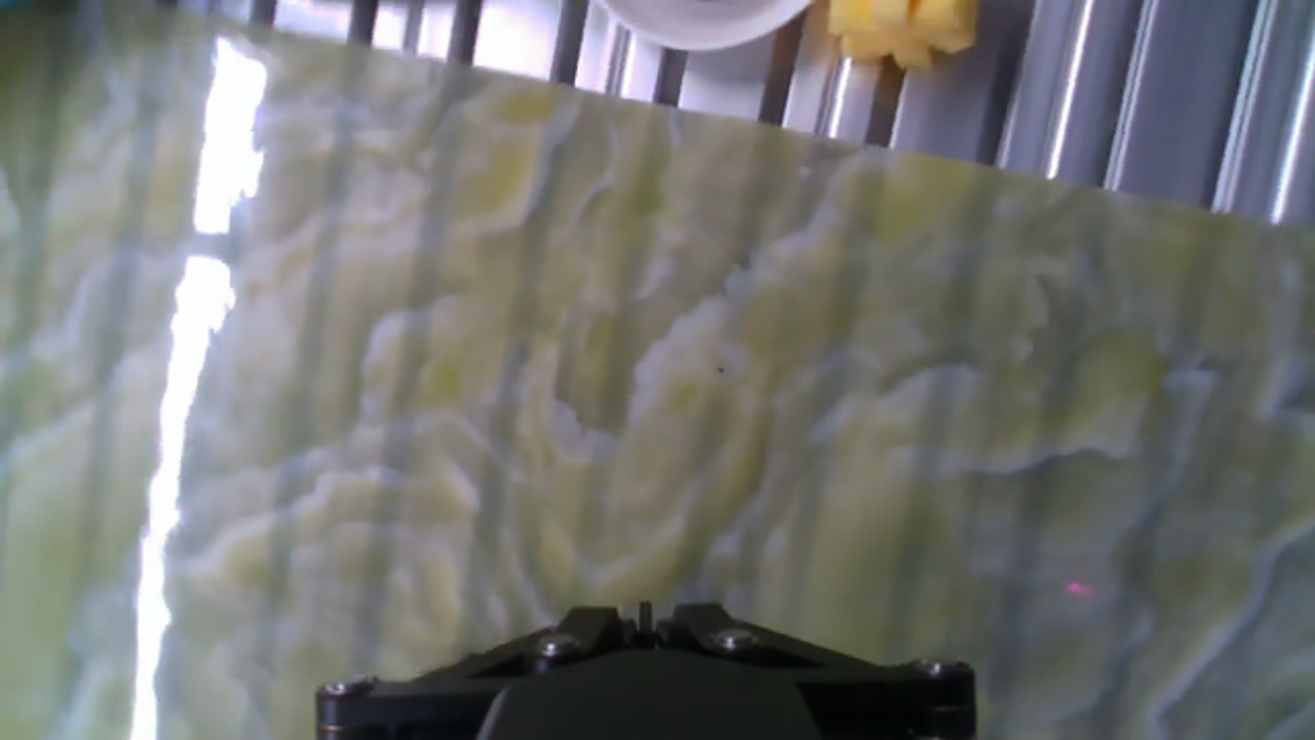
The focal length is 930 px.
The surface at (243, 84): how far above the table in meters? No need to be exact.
0.00

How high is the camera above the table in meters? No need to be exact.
0.35

